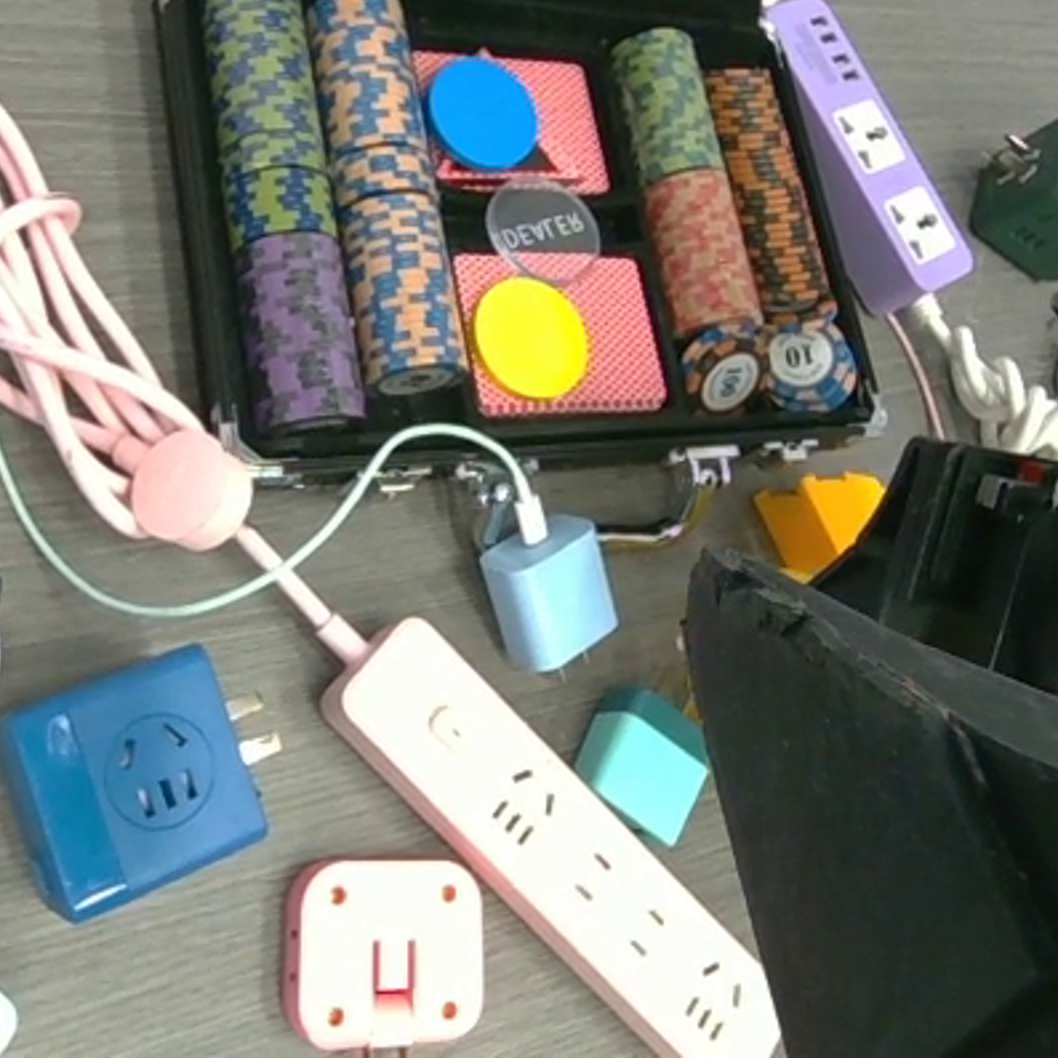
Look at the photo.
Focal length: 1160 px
Cropping steadily from the right border, which object starts losing pixels first: the pink power strip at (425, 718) or the blue cube socket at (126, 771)?
the pink power strip

If the arm slides the pink power strip to the right in the image, does that move it toward or away from the blue cube socket?
away from

